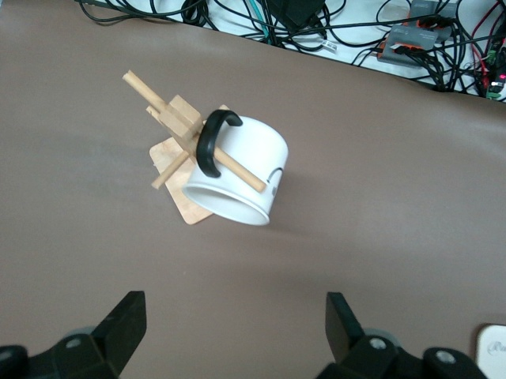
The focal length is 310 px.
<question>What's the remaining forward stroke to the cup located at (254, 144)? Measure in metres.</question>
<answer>0.133</answer>
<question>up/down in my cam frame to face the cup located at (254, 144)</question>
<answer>up</answer>
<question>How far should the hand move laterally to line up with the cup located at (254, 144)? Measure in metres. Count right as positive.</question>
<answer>0.009</answer>
